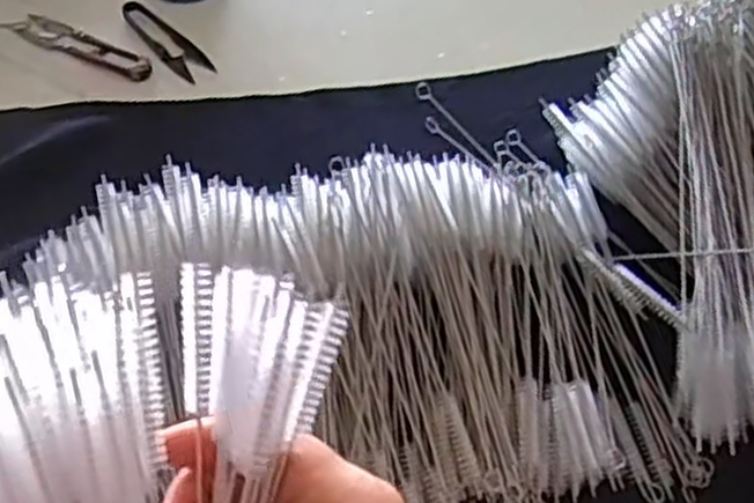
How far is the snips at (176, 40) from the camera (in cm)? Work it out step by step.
Edges: (131, 0), (211, 73)
Physical span ≈ 8.4 cm
Span in pixels = √((211 − 131)² + (73 − 0)²) = 108 px
Focal length ≈ 910 px
Distance = focal length × physical span ÷ span in pixels = 910 × 8.4 ÷ 108 = 70.8 cm
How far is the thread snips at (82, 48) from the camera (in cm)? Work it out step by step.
Edges: (18, 23), (152, 73)
Physical span ≈ 10.9 cm
Span in pixels = √((152 − 18)² + (73 − 23)²) = 143 px
Distance = focal length × physical span ÷ span in pixels = 910 × 10.9 ÷ 143 = 69.4 cm
